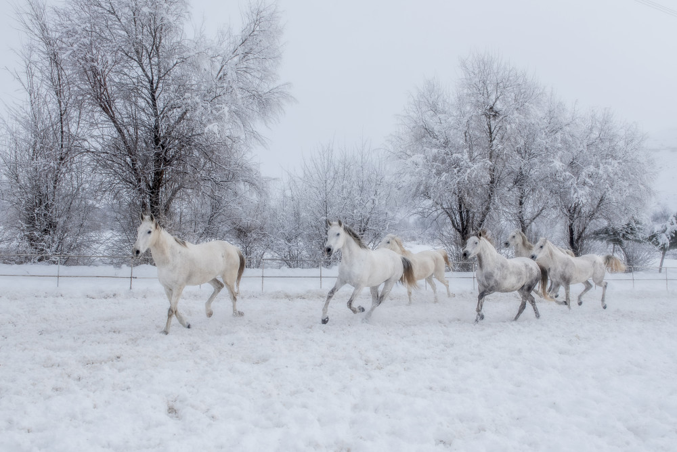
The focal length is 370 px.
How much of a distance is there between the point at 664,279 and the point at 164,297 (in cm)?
2056

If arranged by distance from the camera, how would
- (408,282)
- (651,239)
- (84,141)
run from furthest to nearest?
1. (651,239)
2. (84,141)
3. (408,282)

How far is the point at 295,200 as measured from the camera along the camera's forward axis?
1975cm

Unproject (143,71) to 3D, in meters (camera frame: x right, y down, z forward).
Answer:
(-6.02, -4.77, 11.41)

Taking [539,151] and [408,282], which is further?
[539,151]

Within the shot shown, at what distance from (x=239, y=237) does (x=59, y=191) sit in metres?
6.73

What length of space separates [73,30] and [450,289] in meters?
14.0

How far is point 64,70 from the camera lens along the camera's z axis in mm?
11359

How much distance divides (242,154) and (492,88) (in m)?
12.6

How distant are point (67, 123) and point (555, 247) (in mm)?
15596

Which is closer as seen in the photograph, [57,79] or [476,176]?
[57,79]

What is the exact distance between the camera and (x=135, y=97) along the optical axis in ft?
37.8

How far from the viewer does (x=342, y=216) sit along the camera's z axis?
18.5 metres

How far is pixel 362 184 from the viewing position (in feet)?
62.2

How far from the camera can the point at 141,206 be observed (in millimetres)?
11734

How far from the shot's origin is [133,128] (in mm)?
11703

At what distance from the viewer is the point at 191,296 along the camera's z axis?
9.50 meters

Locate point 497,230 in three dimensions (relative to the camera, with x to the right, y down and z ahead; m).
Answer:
(8.37, 0.23, 19.44)

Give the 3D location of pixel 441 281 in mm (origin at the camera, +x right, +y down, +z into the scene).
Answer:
(2894, 1557, 10445)

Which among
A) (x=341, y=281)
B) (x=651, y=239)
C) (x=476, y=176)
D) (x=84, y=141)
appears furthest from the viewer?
(x=651, y=239)

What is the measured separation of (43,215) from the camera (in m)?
12.4

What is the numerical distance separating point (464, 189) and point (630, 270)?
1129 centimetres

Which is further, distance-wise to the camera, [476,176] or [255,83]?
[476,176]
